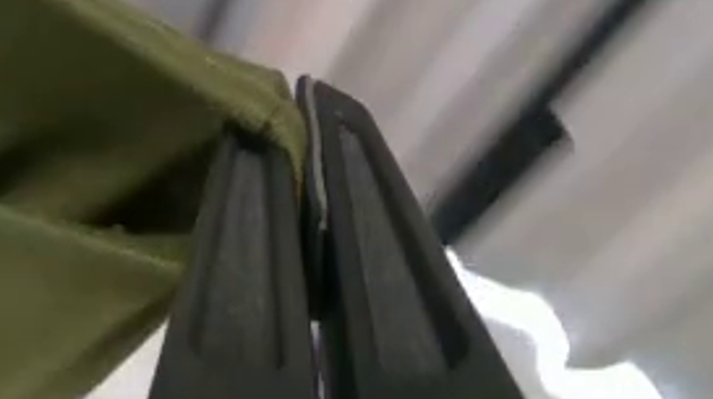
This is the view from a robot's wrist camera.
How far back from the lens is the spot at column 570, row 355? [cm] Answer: It's roughly 145.9 centimetres from the lens.
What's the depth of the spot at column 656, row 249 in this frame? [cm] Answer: It's 131.3 centimetres away.
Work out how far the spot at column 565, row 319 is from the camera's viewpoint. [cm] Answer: Close to 145.7 centimetres.
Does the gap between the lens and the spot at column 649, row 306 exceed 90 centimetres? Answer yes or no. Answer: Yes.
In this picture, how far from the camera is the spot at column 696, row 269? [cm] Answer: Somewhere near 129.3 centimetres.
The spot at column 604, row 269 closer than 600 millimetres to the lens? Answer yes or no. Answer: No.
